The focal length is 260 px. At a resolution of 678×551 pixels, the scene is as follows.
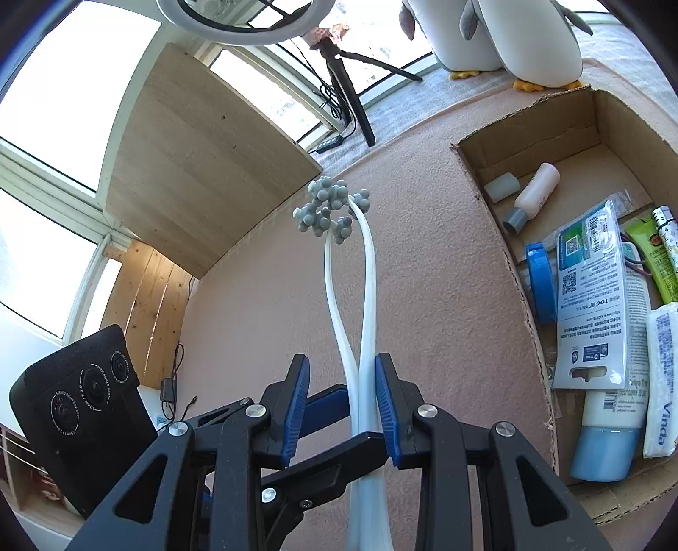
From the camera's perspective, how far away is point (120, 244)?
0.641m

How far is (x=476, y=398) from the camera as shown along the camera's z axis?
15.5 centimetres

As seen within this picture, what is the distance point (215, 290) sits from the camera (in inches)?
23.78

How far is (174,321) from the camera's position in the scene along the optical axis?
718mm

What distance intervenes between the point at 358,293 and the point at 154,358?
0.712 m

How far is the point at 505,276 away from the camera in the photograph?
6.73 inches

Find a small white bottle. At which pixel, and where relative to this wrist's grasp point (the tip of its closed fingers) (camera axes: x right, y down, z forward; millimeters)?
(536, 189), offset (147, -116, 15)

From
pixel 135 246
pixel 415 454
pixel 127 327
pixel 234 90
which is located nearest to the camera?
pixel 415 454

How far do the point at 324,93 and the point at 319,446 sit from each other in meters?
0.538

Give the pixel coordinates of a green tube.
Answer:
[653, 259]

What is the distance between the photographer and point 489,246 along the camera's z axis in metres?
0.188

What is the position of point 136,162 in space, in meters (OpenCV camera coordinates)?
(-0.471, -0.306, 0.408)

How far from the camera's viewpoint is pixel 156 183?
1.518 feet

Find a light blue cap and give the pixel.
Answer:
(606, 441)

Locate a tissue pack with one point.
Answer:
(661, 382)

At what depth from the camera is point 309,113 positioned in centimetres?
45.9

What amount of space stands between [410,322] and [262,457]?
0.175m

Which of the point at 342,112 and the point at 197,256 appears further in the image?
the point at 197,256

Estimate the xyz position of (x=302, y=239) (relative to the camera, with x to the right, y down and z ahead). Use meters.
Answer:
(-0.057, -0.083, 0.388)

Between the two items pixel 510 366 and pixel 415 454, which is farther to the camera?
pixel 510 366

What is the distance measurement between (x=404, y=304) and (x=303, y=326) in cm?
13.5

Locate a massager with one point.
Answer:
[369,297]

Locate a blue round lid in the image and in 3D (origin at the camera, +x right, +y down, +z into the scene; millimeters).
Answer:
(540, 284), at (107, -5, 110)
